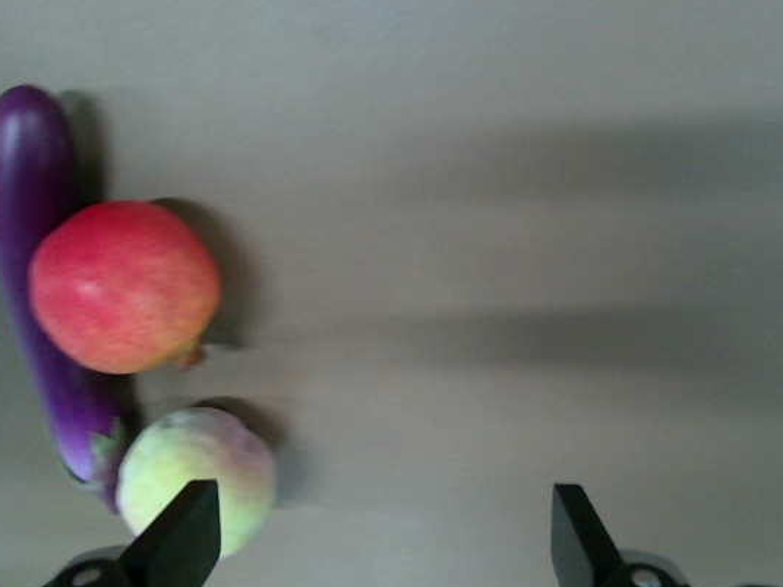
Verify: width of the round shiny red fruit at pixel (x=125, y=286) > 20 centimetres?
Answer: no
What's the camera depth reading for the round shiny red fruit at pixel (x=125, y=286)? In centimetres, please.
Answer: about 23.6 centimetres
